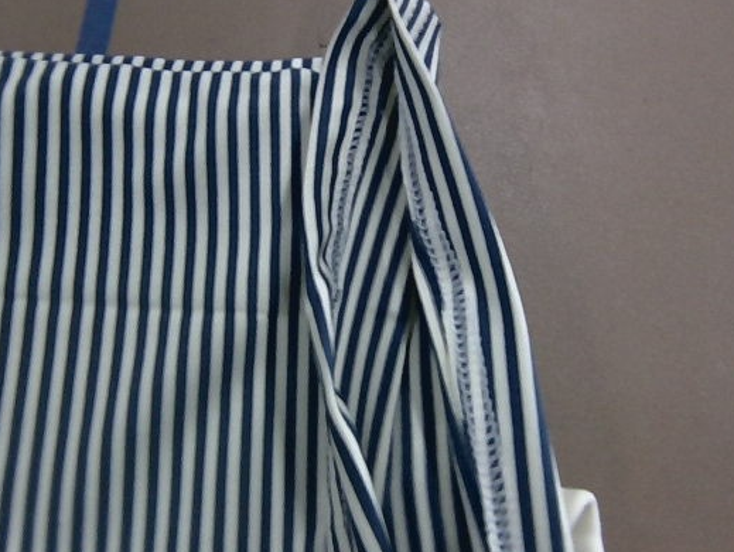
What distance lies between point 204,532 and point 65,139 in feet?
0.386

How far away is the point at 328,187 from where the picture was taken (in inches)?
7.47

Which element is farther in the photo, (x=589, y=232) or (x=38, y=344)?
(x=589, y=232)

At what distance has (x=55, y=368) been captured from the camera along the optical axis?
6.95 inches

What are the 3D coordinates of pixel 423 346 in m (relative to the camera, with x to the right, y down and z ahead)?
(0.015, 0.019, 0.179)

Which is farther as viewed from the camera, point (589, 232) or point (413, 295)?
point (589, 232)

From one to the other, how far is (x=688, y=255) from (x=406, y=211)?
0.313ft

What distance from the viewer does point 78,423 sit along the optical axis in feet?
0.570

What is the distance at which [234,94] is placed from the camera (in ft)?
0.652

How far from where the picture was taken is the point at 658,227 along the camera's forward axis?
0.705 feet

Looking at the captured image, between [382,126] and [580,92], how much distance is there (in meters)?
0.076

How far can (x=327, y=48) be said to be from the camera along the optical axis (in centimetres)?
20.1

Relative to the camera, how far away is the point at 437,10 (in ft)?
0.748

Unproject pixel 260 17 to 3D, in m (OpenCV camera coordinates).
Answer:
(-0.036, -0.088, 0.219)

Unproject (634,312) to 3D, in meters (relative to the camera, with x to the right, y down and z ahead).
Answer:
(0.083, 0.011, 0.206)

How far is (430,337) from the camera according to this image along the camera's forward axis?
17.7 cm

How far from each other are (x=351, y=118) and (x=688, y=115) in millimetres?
120

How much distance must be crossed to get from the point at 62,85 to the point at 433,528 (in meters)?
0.162

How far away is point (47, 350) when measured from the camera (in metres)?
0.177

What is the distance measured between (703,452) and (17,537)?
0.628 feet
